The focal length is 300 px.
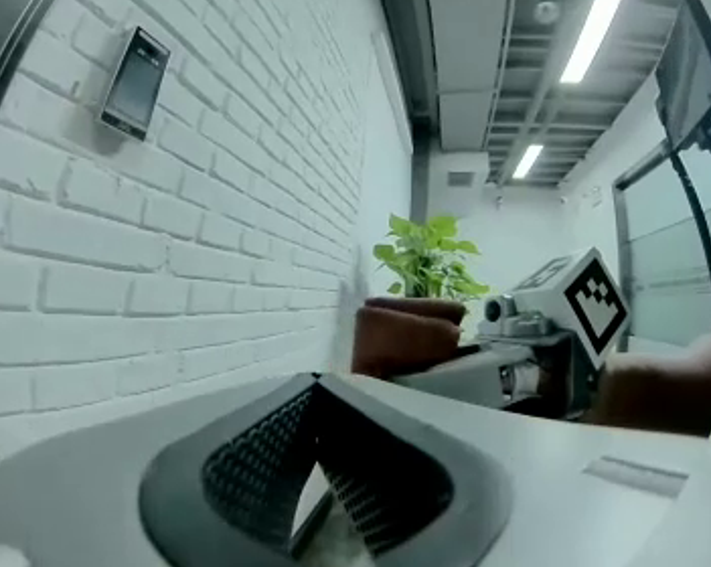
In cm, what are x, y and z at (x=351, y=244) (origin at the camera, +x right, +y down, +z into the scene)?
(-1.8, -18.8, 145.6)

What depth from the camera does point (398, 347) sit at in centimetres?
18.9

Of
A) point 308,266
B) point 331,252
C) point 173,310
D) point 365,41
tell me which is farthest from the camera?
point 365,41

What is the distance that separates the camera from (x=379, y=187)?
199.6 centimetres

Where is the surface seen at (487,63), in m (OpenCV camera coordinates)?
(1.229, -1.879, 2.199)

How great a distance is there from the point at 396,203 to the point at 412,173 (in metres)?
1.62

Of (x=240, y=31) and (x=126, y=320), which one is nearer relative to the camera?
(x=126, y=320)

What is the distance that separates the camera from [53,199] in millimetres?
245

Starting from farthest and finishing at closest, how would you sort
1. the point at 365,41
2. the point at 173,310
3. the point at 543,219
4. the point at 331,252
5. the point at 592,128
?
the point at 543,219 → the point at 592,128 → the point at 365,41 → the point at 331,252 → the point at 173,310

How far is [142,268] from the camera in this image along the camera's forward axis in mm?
392

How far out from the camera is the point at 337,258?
1273mm

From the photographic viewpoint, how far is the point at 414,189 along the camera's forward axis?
4.07 m

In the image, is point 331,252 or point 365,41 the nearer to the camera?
point 331,252

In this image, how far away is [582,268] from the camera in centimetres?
19.4

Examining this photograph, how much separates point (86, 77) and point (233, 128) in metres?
0.32

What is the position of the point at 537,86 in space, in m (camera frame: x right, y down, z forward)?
(2.153, -2.137, 2.809)

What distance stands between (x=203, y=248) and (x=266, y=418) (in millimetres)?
511

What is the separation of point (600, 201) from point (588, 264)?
5.48 meters

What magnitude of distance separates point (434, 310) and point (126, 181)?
42.1 centimetres

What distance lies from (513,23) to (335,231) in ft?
8.97

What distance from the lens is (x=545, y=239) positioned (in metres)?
5.09

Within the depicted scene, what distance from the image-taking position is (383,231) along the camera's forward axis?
220.7cm

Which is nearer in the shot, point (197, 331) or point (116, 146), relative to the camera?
point (116, 146)
